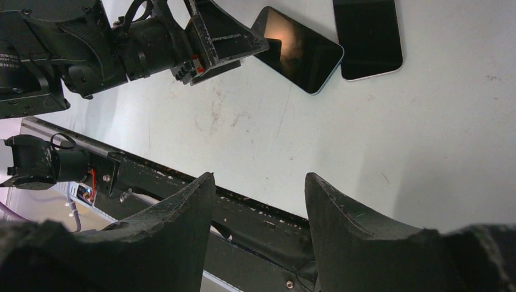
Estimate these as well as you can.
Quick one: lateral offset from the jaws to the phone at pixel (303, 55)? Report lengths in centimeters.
right 6.0cm
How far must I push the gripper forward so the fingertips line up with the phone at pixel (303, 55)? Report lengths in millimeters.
approx. 238mm
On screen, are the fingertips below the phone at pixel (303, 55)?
yes
